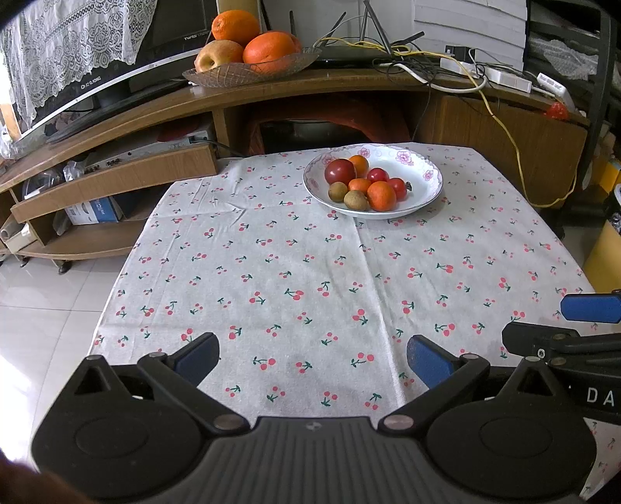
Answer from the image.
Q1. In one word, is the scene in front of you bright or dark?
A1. Bright

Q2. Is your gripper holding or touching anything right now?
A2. No, nothing.

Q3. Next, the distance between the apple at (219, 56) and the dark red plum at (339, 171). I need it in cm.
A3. 27.3

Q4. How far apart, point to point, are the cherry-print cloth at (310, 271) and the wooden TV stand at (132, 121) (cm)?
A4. 39.3

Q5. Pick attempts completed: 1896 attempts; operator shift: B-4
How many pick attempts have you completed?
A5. I have completed 1896 pick attempts.

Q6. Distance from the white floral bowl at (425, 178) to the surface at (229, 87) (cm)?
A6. 34.3

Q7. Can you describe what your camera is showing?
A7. A black gripper is open over a table with a cherry-print cloth and a white floral dish of small fruits, in front of a curved wooden TV stand with larger fruit in a bowl on top.

